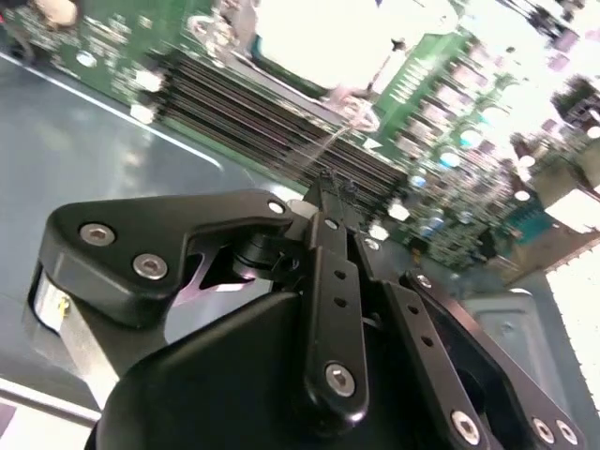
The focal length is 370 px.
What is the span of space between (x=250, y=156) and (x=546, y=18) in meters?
0.15

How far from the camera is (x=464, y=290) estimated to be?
0.24 meters

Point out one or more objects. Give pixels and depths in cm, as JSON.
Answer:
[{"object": "thin metal lever", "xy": [328, 141], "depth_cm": 20.3}]

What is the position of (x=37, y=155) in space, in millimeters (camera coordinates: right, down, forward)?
(-121, -32, 171)

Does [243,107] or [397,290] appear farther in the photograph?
[243,107]

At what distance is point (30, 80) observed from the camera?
0.639ft

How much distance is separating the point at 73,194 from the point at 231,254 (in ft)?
0.34

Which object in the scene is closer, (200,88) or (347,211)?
(347,211)

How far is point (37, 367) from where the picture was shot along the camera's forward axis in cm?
11.9

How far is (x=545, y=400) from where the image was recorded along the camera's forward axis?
0.09 meters

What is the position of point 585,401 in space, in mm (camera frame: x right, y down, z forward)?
(117, 73, 150)

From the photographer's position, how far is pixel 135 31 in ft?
0.60

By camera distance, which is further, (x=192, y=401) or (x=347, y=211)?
(x=347, y=211)

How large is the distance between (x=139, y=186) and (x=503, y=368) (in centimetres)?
17.0

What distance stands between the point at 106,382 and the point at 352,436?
1.70 inches

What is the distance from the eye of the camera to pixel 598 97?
157 millimetres

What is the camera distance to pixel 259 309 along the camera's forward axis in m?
0.08

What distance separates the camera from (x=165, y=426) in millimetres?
50
